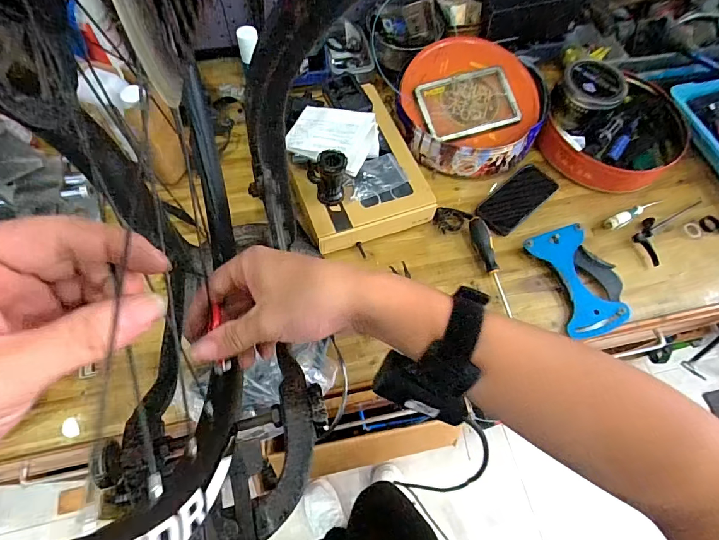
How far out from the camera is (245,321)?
0.904 feet

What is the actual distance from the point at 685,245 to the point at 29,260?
0.960 metres

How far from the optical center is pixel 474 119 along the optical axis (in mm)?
788

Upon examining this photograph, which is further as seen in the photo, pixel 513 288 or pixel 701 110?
pixel 701 110

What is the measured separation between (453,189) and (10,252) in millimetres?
738

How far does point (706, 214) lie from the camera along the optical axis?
2.546ft

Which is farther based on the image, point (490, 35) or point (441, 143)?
point (490, 35)

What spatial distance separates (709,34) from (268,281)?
1148 millimetres

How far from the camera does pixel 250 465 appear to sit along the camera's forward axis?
0.254m

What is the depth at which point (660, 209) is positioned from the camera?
2.564 feet

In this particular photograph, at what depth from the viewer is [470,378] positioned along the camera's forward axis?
10.03 inches

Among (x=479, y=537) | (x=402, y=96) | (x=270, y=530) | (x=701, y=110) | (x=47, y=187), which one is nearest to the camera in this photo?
(x=270, y=530)

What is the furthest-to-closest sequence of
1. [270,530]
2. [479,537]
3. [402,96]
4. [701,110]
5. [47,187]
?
1. [479,537]
2. [701,110]
3. [402,96]
4. [47,187]
5. [270,530]

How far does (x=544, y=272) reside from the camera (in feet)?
2.362

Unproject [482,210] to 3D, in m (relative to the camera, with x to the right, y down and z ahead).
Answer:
(0.239, -0.115, 0.782)

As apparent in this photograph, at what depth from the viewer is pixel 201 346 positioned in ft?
0.898

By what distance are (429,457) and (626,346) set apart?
650mm

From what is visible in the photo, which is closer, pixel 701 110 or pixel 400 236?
pixel 400 236

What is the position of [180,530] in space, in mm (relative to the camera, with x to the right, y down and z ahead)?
(-64, 93, 144)

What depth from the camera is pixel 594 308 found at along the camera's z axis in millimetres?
689

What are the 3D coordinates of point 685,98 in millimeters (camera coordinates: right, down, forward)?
(696, -367, 862)

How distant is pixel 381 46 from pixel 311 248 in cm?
50.1

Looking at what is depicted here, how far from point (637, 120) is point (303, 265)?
90.6 centimetres
